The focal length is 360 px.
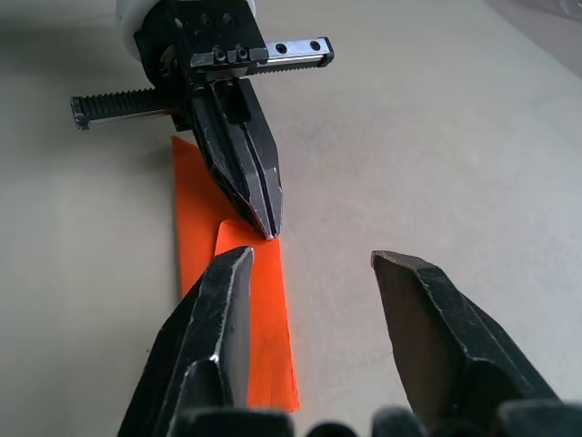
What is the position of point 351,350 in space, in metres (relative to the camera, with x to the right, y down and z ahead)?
(0.022, 0.049, 0.130)

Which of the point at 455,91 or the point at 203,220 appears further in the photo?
the point at 455,91

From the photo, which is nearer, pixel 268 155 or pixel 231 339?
pixel 231 339

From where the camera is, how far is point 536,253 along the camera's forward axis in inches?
6.08

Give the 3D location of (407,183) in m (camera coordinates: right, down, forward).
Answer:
(0.058, -0.016, 0.176)

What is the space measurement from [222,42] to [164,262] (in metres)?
0.091

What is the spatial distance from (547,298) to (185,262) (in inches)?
5.90

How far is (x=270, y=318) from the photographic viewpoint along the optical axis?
13.9cm

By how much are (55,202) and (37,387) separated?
0.263 feet

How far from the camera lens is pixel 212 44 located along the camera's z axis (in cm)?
13.5

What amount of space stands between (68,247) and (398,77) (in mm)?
202

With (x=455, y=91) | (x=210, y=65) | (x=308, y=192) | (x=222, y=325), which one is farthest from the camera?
(x=455, y=91)

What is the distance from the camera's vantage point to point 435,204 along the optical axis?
169 mm

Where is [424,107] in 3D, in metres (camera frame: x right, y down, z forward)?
(0.078, -0.063, 0.206)

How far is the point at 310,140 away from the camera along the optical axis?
0.624ft

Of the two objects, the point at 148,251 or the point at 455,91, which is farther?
the point at 455,91

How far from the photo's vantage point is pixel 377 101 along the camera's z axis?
0.207 m

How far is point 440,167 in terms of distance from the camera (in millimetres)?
182

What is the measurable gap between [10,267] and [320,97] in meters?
0.173

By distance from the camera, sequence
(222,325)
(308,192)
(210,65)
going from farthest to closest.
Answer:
(308,192), (210,65), (222,325)

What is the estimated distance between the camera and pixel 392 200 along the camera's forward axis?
6.69 inches

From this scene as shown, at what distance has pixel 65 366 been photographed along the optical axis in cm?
12.3

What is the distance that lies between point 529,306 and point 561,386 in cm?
2.9
